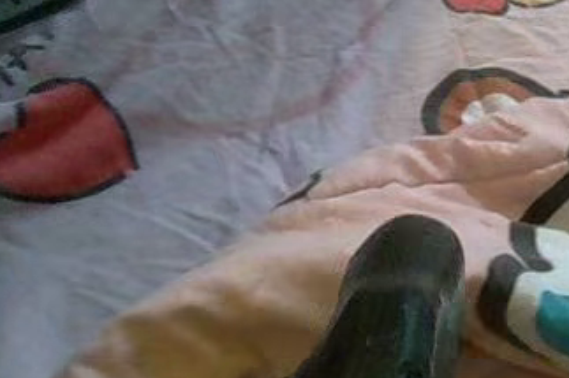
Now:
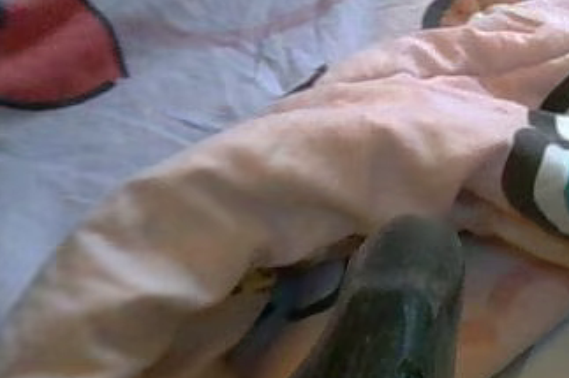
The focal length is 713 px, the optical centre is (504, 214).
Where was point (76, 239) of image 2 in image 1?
[71, 373]
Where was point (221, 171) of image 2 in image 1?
[208, 305]
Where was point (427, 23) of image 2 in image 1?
[426, 113]
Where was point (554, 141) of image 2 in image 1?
[529, 264]
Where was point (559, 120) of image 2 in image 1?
[538, 233]
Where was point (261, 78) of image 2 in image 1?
[264, 168]
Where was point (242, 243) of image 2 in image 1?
[227, 370]
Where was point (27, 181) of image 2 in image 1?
[38, 277]
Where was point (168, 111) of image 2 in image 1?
[174, 205]
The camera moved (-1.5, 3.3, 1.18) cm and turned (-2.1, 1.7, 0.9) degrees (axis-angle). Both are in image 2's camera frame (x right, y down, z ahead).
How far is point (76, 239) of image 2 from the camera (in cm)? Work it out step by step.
Match in image 1: (71, 373)
Lens distortion: small
Without the rotation = (71, 373) rotated by (2.1, -1.7, -0.9) degrees = (47, 355)
Shift in y = 355 − 239 = 116 px
Pixels from centre = 355 − 214 = 141 px
Depth = (focal length × move down − pixels from centre × move ahead) / shift = (713 × 3.3 − 141 × 1.18) / 116 = (2352.9 − 166.38) / 116 = 2186.52 / 116 = 18.8 cm
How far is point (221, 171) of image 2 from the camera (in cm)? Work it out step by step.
Match in image 1: (208, 305)
Lens distortion: small
Without the rotation = (208, 305) rotated by (2.1, -1.7, -0.9) degrees = (185, 284)
Shift in y = 284 − 171 = 113 px
Pixels from centre = 284 − 214 = 70 px
Depth = (focal length × move down − pixels from centre × move ahead) / shift = (713 × 3.3 − 70 × 1.18) / 113 = (2352.9 − 82.6) / 113 = 2270.3 / 113 = 20.1 cm
